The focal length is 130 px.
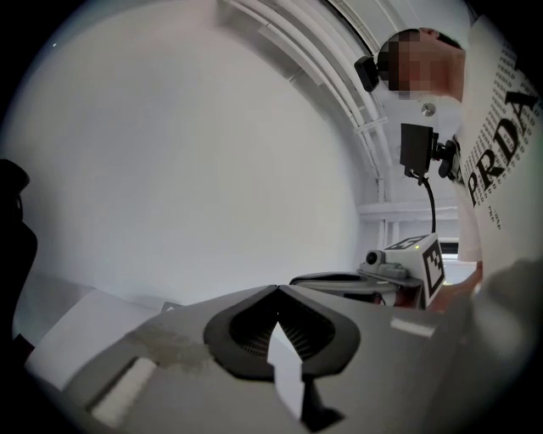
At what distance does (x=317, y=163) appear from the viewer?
3.690 feet

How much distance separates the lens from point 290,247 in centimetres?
90.6

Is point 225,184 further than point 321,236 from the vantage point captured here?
No

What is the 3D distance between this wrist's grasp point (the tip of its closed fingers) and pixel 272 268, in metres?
0.755

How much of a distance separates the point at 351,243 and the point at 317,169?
1.143 m

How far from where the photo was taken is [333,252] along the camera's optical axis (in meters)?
1.287

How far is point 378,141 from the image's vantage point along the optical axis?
1.339 m

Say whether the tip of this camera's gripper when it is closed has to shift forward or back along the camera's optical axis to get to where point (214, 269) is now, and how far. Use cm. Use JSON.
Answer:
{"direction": "forward", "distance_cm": 48.6}

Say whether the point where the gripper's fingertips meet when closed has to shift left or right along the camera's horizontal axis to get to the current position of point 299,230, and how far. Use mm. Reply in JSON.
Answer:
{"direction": "right", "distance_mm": 186}

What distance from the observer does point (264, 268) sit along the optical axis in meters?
0.774

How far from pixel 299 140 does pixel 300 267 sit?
1063 millimetres

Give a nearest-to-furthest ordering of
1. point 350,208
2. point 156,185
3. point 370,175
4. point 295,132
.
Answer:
point 156,185
point 295,132
point 350,208
point 370,175

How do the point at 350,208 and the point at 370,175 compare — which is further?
the point at 370,175

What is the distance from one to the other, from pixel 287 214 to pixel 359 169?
1.806 metres

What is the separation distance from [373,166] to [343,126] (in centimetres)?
78.6

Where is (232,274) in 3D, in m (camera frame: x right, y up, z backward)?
(-0.224, -0.308, -0.654)

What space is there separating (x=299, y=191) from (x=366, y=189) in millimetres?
1750

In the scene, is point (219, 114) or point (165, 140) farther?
point (219, 114)

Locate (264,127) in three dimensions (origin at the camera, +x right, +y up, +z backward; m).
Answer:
(-0.064, 0.628, -0.773)

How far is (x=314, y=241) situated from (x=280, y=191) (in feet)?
1.773

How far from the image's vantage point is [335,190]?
4.296ft

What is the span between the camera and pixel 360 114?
1.086 m

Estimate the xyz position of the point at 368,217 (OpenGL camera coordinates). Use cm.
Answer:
(143.0, 1.4, -167.3)

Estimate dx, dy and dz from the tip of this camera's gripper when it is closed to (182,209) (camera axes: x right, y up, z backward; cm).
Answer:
(-42.4, 9.3, -40.5)

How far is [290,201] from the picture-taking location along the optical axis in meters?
0.910

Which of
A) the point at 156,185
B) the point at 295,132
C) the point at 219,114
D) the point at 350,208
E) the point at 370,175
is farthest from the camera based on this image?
the point at 370,175

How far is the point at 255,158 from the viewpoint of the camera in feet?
2.432
